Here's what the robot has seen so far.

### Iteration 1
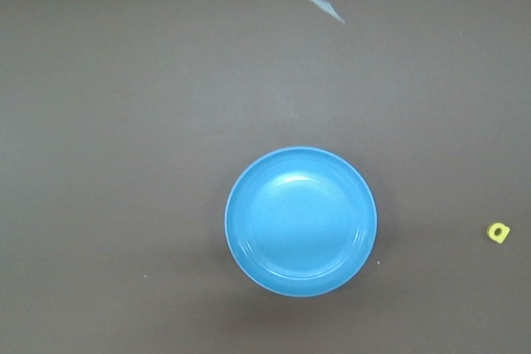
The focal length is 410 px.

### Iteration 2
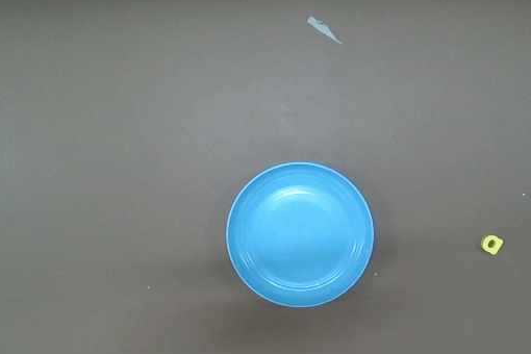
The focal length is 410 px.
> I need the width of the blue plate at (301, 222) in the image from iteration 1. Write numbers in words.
two hundred millimetres
